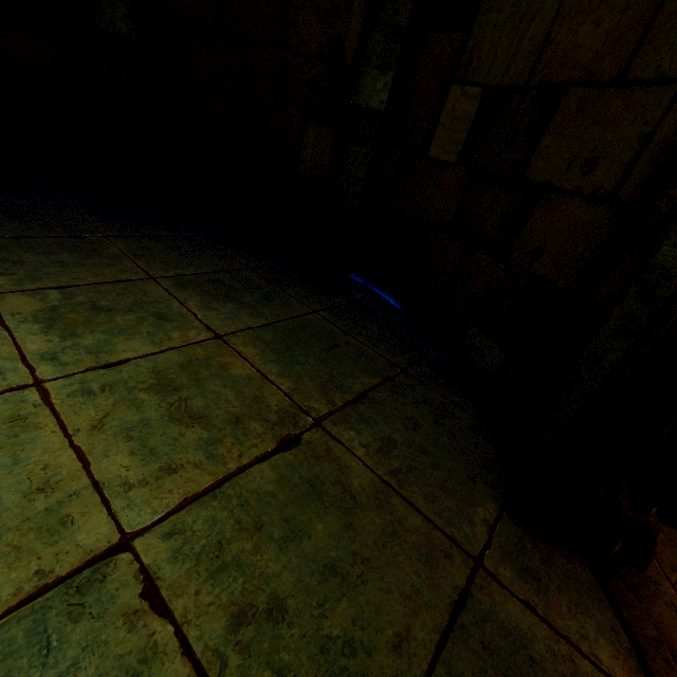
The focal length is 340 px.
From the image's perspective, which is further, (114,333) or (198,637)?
(114,333)

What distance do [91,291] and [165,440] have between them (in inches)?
68.9

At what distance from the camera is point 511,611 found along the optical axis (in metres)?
1.50

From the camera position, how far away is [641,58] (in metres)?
2.03

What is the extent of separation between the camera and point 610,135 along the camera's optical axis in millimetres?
2160

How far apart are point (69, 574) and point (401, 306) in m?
3.52

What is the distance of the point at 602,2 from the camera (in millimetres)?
2236

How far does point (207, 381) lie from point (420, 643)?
175cm

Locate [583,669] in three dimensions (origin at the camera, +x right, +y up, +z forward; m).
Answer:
(1.00, -1.36, 1.39)

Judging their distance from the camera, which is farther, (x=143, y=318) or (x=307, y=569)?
(x=143, y=318)

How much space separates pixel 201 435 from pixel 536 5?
154 inches

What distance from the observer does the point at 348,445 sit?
2.08 meters

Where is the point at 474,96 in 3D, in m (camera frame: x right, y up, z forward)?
(1.24, 2.20, 3.08)

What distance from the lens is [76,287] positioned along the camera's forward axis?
2766 mm

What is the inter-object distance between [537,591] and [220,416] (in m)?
1.86

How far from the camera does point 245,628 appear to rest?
122 centimetres

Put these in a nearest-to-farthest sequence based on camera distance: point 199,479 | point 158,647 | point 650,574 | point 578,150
1. point 158,647
2. point 199,479
3. point 650,574
4. point 578,150

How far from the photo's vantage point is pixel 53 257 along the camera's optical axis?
10.1ft

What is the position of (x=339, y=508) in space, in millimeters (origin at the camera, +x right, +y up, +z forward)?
(3, -859, 1712)

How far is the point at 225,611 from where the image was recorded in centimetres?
124

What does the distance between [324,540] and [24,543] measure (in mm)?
1152

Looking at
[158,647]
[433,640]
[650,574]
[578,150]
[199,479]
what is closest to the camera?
[158,647]

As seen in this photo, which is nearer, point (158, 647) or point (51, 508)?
point (158, 647)
